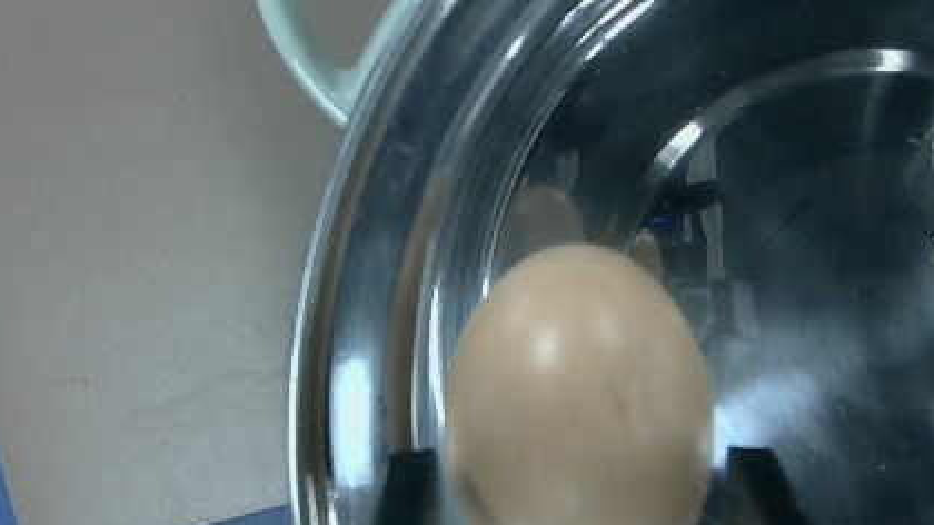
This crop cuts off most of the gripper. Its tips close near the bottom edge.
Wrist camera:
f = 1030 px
(1) Looking at the image, how far left or right of the fingertips is the egg (centimetres)?
Solution: Should be 0.2 cm left.
(2) Camera distance of the egg (centimetres)?
Solution: That's 14.5 cm.
